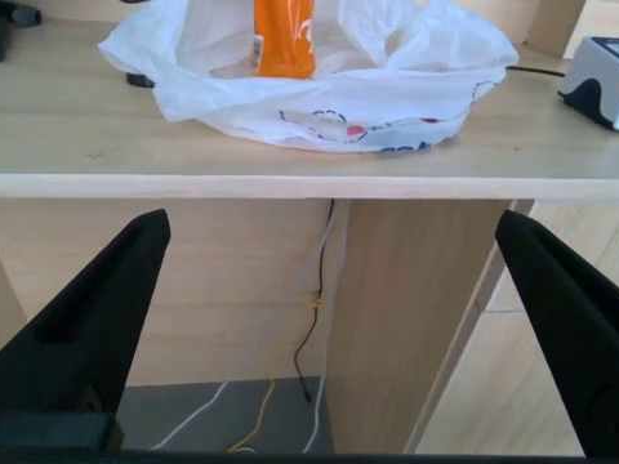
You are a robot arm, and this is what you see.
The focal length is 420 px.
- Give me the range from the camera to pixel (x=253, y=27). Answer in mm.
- 424 mm from the camera.
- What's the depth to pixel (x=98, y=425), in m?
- Around 0.063 m.
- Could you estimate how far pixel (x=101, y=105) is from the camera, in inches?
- About 15.1 in.
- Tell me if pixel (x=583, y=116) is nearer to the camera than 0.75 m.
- Yes.
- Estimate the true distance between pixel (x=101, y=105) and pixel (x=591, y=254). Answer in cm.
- They're about 47.6 cm apart.
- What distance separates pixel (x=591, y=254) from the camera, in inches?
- Looks like 15.6 in.
